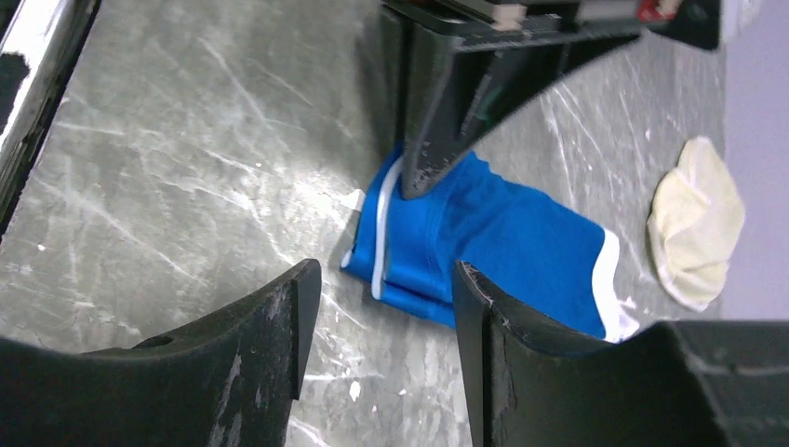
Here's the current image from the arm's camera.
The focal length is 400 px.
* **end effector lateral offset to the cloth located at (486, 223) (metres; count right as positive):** 0.051
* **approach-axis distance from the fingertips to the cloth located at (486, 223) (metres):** 0.058
